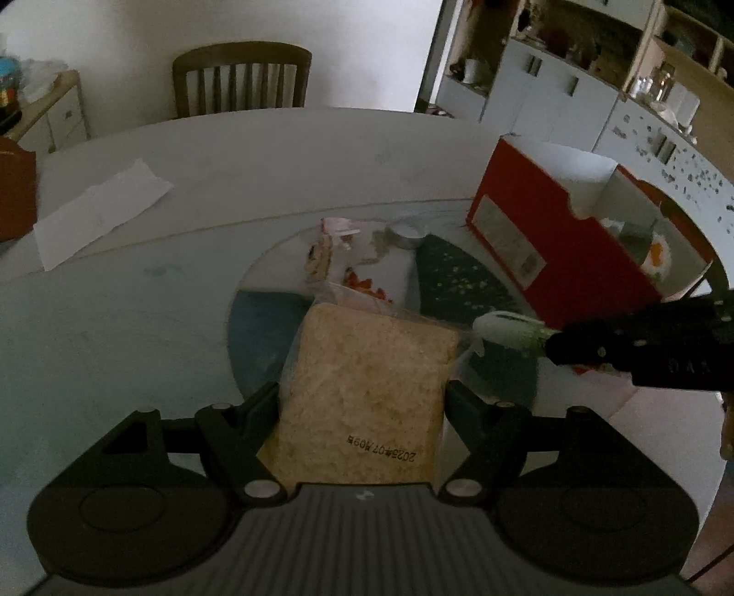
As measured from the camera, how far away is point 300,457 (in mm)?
123

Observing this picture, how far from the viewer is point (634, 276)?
0.618 ft

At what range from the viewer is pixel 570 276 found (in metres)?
0.245

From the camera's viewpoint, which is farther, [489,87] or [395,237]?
[489,87]

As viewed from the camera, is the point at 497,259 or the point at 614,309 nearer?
the point at 614,309

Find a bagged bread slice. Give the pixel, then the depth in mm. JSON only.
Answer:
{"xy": [367, 394], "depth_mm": 139}

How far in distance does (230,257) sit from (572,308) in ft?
0.944

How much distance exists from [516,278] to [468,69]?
9.404 feet

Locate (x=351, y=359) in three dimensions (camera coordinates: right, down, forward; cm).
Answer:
(-0.5, 2.3, 14.9)

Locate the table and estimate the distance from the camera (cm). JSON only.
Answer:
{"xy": [275, 174], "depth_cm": 35.4}

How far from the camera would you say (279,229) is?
0.299 metres

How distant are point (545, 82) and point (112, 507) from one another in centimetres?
254.9

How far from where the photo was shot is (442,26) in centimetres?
215.6

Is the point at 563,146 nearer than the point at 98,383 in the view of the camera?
No

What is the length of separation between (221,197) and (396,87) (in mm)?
1174

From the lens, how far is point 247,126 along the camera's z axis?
42.4 centimetres

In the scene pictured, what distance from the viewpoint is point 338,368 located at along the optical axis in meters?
0.146

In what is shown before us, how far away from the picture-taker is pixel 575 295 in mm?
243

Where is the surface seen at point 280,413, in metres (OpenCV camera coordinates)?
(-0.034, 0.044, 0.134)
